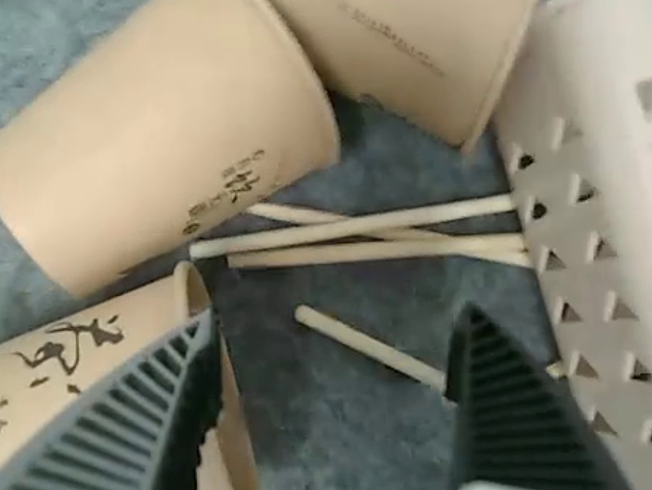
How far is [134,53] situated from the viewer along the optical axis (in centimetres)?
16.3

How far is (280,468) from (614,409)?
0.10 meters

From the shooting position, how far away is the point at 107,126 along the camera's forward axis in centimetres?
16.0

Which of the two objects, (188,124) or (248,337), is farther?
(248,337)

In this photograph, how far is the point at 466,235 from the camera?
22.8 centimetres

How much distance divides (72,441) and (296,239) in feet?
0.42

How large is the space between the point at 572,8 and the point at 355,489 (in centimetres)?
14.9

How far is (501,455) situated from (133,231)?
0.363 feet

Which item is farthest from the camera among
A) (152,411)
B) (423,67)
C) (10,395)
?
(423,67)

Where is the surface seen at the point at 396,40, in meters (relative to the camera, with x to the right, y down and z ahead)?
(0.020, -0.057, 0.183)

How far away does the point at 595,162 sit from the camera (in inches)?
6.77

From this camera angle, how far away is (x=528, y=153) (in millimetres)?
211

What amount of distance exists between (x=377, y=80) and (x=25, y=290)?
125 millimetres

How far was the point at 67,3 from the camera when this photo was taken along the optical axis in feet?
0.73

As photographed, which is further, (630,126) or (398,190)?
(398,190)

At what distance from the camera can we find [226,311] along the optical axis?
210mm

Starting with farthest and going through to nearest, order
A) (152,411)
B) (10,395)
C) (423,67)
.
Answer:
(423,67), (10,395), (152,411)

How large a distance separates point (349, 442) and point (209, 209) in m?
0.09

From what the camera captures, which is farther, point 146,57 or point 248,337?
point 248,337

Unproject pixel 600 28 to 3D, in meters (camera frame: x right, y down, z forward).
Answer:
(0.067, -0.053, 0.164)

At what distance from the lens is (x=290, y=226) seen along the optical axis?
221 millimetres

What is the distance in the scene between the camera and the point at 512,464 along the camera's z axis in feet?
0.29

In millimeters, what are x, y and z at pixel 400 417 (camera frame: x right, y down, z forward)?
(23, 54, 213)
